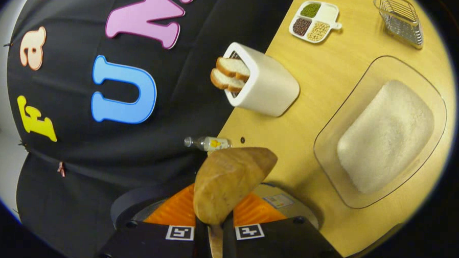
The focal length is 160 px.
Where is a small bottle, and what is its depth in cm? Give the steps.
Pixel: (208, 143)
Edge pixels: (184, 144), (231, 144)
Apparent span = 231 − 184 = 47 px
Actual span ≈ 18.7 cm
Depth = focal length × actual span / apparent span = 160 × 18.7 / 47 = 63.7 cm
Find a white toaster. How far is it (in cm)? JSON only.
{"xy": [265, 85], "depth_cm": 35.6}
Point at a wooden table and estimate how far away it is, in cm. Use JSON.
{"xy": [334, 79], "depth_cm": 31.0}
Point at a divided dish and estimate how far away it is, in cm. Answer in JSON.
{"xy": [313, 21], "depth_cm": 35.5}
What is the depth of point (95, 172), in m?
0.78
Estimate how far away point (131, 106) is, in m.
0.68
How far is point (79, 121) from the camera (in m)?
0.64
